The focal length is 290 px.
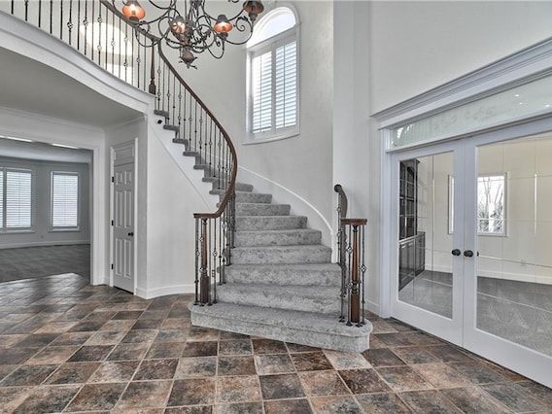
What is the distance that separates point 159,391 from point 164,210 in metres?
2.72

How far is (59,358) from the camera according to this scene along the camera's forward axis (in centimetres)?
246

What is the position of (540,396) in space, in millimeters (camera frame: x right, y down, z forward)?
(1849, 1324, 2140)

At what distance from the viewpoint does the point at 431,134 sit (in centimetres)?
309

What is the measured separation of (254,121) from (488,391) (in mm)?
4892

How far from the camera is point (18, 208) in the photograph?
8916 mm

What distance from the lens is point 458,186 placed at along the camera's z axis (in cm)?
290

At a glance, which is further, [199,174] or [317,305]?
[199,174]

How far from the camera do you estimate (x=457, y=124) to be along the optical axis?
2.83m

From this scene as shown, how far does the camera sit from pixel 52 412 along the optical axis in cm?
181

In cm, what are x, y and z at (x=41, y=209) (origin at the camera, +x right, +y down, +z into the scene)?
(-779, 8, 939)

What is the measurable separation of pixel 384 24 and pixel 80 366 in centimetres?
464

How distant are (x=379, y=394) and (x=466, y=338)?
1.24 metres

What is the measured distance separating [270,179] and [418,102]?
2738 millimetres

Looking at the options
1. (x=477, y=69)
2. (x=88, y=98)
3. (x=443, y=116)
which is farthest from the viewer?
(x=88, y=98)

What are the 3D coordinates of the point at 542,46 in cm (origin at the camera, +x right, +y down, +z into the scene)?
(183, -111, 211)

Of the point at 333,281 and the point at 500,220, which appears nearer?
the point at 500,220

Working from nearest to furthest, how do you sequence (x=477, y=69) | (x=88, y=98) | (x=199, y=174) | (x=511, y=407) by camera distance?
(x=511, y=407) < (x=477, y=69) < (x=88, y=98) < (x=199, y=174)

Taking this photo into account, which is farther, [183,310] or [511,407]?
[183,310]

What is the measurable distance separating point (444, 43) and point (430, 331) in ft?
9.39

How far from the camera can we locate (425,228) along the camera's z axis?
129 inches

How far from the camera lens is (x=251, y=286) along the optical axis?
334 centimetres

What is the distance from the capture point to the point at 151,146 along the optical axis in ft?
13.9
